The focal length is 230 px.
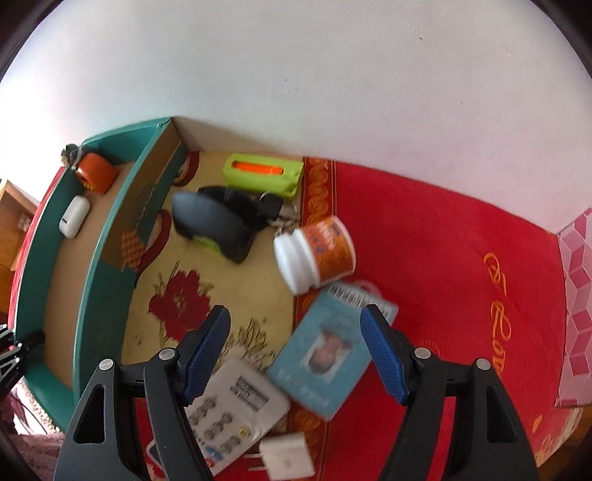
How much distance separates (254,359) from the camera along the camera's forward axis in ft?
0.486

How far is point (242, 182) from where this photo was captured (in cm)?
19.3

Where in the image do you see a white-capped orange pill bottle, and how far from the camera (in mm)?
[318,252], 140 mm

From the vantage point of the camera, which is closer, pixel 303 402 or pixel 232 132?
pixel 303 402

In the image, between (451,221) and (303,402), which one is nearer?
(303,402)

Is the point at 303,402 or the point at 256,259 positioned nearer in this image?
the point at 303,402

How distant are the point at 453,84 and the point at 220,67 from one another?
17.4cm

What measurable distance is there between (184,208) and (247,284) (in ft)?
0.246

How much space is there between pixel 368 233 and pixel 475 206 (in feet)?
0.487

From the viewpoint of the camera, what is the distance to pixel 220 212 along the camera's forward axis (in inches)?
5.91

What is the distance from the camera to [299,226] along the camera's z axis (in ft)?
0.609

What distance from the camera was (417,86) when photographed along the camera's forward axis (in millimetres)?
116

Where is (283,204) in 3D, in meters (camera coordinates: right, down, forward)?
(-0.010, -0.037, 0.188)

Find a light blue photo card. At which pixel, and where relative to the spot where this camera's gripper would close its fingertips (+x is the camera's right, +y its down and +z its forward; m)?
(326,366), offset (0.019, 0.042, 0.008)

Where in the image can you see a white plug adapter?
[289, 459]

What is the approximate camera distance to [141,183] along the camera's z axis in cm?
16.2

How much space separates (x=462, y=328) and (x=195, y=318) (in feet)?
0.731

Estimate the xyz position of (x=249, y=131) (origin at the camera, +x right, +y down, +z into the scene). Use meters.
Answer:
(-0.042, -0.108, 0.187)

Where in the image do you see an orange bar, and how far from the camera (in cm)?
(258,168), 19.3 cm

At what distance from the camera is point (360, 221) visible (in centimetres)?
18.8

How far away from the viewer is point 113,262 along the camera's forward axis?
0.140 meters
